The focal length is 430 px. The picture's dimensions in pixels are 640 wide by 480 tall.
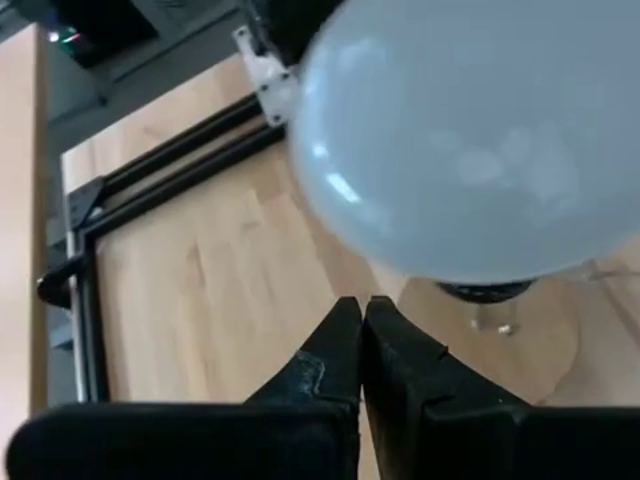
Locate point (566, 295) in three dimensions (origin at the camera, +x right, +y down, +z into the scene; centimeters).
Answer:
(20.9, 4.7, 36.3)

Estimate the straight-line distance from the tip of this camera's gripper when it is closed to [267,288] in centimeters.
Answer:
36.1

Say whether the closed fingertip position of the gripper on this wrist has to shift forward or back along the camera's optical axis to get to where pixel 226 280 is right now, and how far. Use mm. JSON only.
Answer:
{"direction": "forward", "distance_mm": 375}

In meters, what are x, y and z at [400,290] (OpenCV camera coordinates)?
(0.077, 0.048, 0.413)

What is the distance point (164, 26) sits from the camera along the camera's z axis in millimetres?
2128

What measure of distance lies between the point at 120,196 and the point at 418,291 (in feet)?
1.370

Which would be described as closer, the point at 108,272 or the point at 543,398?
the point at 543,398

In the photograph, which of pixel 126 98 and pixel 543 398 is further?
pixel 126 98

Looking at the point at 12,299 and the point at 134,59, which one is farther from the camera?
the point at 134,59

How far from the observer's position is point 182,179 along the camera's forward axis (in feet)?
1.787

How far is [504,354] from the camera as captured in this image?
36.2 cm

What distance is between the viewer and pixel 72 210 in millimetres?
586

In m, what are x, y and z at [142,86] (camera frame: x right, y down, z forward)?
(-0.865, -0.748, 2.097)

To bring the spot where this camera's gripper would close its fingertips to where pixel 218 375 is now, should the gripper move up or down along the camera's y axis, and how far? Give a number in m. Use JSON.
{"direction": "down", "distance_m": 0.120}

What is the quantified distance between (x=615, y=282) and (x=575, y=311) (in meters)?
0.041

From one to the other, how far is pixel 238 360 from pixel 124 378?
144mm

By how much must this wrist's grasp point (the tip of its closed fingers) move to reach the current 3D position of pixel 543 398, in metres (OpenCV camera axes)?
(0.168, 0.106, 0.231)

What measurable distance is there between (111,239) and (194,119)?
0.197 meters

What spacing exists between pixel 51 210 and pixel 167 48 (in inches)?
67.04

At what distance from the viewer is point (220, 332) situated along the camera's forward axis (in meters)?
0.463

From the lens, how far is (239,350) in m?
0.448

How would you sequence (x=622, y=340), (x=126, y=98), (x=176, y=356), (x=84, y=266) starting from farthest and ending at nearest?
(x=126, y=98)
(x=84, y=266)
(x=176, y=356)
(x=622, y=340)

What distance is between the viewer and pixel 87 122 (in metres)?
2.134

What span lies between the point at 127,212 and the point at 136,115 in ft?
0.576

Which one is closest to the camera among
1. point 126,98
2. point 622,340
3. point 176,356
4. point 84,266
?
point 622,340

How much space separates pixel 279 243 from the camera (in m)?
0.480

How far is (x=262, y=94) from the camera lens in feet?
1.783
